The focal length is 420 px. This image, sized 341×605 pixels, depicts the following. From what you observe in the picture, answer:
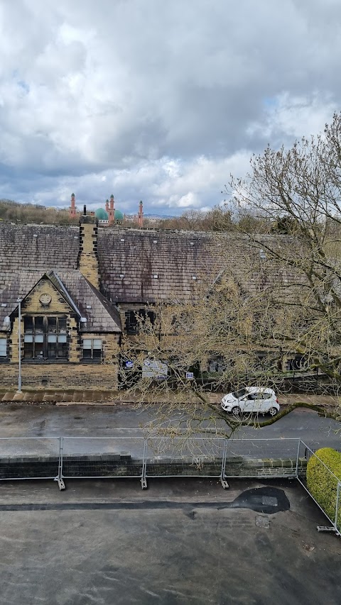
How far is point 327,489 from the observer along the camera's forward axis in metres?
12.4

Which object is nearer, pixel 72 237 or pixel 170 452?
pixel 170 452

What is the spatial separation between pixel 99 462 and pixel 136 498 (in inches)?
70.2

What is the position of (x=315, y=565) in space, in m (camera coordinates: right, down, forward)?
(3.61, 6.56, 10.52)

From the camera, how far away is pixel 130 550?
10.8 metres

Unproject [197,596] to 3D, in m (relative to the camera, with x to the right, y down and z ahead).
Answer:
(0.61, 6.53, 9.39)

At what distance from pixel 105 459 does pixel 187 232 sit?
20.2 m

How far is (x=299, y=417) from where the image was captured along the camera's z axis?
22234mm

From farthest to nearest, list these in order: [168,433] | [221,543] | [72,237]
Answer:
1. [72,237]
2. [168,433]
3. [221,543]

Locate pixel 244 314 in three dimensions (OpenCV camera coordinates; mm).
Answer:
(2417, 397, 13906)

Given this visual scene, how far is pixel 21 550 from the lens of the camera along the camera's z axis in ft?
34.7

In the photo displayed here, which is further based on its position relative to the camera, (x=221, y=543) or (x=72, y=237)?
(x=72, y=237)

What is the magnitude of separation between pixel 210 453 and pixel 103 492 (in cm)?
404

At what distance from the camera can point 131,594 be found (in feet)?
30.7

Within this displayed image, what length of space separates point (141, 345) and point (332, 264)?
7.81 metres

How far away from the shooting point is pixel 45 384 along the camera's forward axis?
23641 millimetres

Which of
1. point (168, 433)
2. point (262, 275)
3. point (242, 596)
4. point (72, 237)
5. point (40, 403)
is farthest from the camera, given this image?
point (72, 237)

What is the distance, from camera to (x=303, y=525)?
12.1 m

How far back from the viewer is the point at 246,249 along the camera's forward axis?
16.2 meters

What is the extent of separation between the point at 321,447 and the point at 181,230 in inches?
702

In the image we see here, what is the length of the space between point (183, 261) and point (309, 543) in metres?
20.2

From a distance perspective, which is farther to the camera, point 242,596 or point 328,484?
point 328,484

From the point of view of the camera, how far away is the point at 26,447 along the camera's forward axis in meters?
16.8
